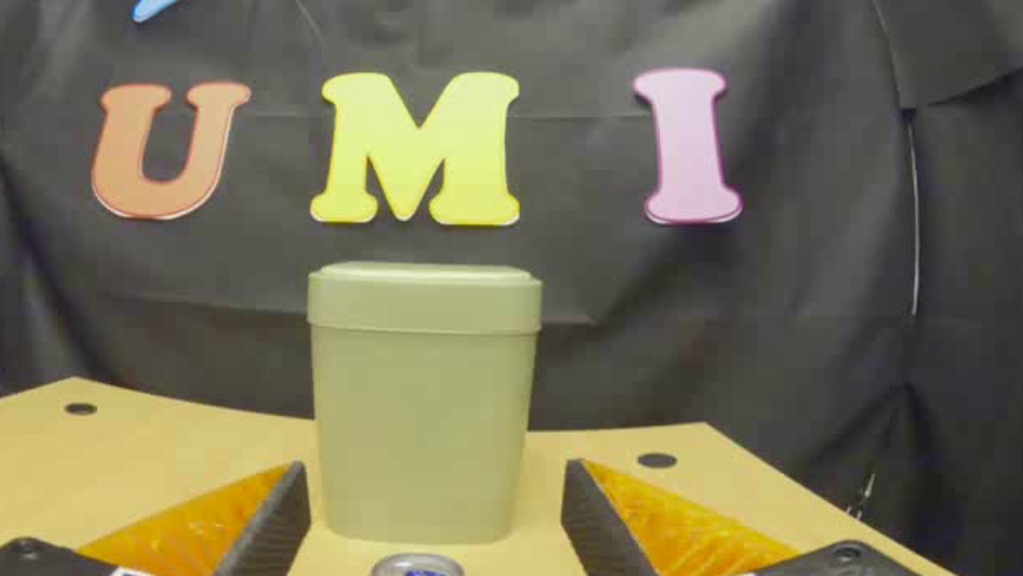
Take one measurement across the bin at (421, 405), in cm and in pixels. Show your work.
Physical size ≈ 18.7 cm
Opposite edges: (313, 400), (528, 407)
Size in pixels = √((528 - 313)² + (407 - 400)²) = 215 px
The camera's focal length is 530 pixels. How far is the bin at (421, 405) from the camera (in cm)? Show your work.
Distance from the camera = focal length · physical size / size in pixels = 530 · 18.7 / 215 = 46.1 cm
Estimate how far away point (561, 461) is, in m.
0.656
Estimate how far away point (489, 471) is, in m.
0.434
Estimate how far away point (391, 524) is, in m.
0.434
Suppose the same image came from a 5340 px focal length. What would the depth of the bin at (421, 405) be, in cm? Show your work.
Distance from the camera = focal length · physical size / size in pixels = 5340 · 18.7 / 215 = 464.5 cm
